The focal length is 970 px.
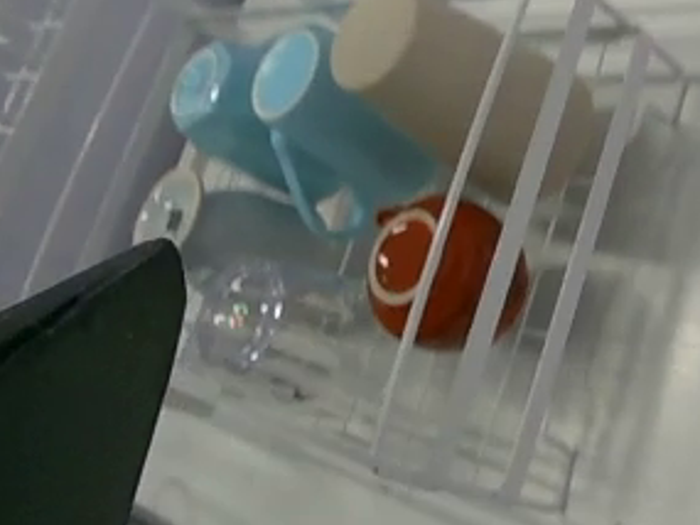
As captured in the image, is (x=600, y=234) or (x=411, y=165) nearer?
(x=600, y=234)

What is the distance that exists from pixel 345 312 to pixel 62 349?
0.531 m

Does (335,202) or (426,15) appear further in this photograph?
(335,202)

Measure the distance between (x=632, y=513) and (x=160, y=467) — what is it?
1.352 feet

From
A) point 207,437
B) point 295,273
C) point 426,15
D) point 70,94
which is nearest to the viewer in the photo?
point 426,15

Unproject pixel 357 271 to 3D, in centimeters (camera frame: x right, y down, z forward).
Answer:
(0.6, 0.5, 66.2)

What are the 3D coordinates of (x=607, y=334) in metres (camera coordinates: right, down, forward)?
(0.138, 0.039, 0.512)

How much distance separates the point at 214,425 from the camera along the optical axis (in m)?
0.736

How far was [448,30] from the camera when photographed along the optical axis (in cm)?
46.1

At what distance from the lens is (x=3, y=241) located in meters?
0.898

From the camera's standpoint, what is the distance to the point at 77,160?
36.40 inches

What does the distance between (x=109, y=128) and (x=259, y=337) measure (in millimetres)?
483

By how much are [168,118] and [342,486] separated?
0.450 metres

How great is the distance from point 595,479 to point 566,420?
1.44 inches

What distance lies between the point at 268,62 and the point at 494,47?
5.74 inches

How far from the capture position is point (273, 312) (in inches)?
20.48

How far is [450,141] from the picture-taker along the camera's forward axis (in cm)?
48.4

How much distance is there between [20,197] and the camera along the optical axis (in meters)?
0.901

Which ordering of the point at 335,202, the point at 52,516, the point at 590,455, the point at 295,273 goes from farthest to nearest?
the point at 335,202
the point at 295,273
the point at 590,455
the point at 52,516

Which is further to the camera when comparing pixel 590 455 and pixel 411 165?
pixel 411 165

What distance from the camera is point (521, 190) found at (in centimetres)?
45.6

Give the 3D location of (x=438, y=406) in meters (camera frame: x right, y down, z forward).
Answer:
(0.054, 0.085, 0.586)

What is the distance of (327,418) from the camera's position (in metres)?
0.650
